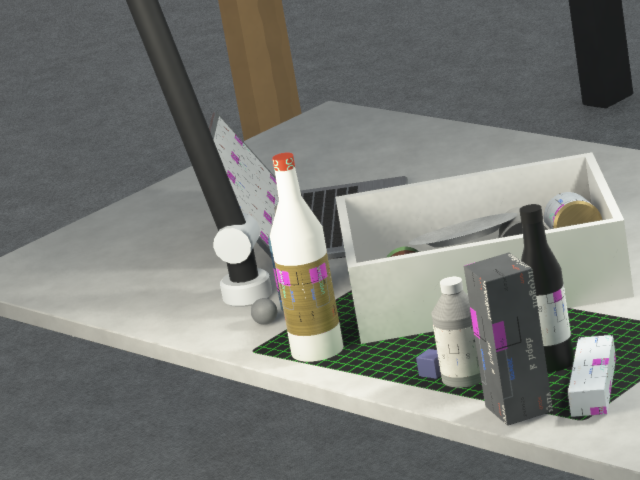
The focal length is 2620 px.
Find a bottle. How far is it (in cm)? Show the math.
Pixel: (455, 336)
Edge pixels: (445, 278), (462, 386)
Size in pixels = sqrt((462 - 445)**2 + (386 - 278)**2) = 109 px
Real size ~ 15.1 cm
Distance = focal length * real size / size in pixels = 2620 * 15.1 / 109 = 363.0 cm
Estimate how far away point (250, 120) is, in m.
5.63
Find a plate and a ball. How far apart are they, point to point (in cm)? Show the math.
Plate: pixel (463, 231), depth ~ 396.6 cm
Ball: pixel (264, 311), depth ~ 388.6 cm
Difference across the image ~ 32.3 cm
Depth difference = 396.6 - 388.6 = 8.0 cm
Straight-line distance = sqrt(difference across the image**2 + depth difference**2) = sqrt(32.3**2 + 8.0**2) = 33.3 cm
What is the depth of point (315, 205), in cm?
431.1
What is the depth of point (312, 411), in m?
5.22
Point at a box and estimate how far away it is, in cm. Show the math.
Pixel: (508, 338)
Edge pixels: (496, 256), (521, 420)
Size in pixels = sqrt((521 - 496)**2 + (420 - 256)**2) = 166 px
Real size ~ 22.0 cm
Distance = focal length * real size / size in pixels = 2620 * 22.0 / 166 = 347.2 cm
